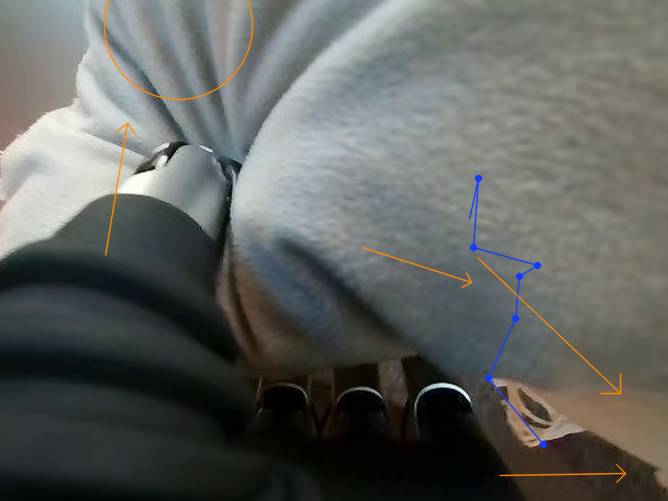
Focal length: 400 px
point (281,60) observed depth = 3 inches
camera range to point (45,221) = 4 inches
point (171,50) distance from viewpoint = 4 inches
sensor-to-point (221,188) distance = 4 inches
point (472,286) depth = 3 inches
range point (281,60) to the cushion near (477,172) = 2 inches
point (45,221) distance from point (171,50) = 2 inches
